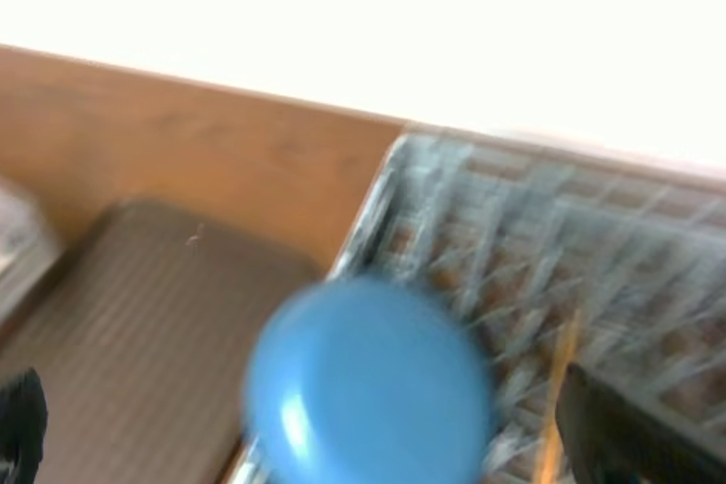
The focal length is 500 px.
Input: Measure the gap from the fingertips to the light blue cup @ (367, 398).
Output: 268 mm
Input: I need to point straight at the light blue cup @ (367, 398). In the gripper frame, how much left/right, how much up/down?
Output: right 43 mm, down 181 mm
